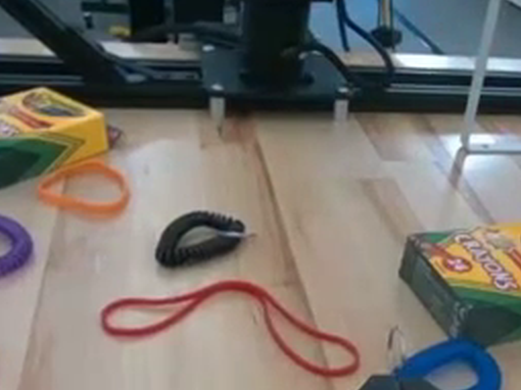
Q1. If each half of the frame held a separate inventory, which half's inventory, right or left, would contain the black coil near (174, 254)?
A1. Left.

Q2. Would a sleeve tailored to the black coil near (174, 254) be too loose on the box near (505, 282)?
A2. No.

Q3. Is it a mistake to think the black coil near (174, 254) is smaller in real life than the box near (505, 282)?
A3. No.

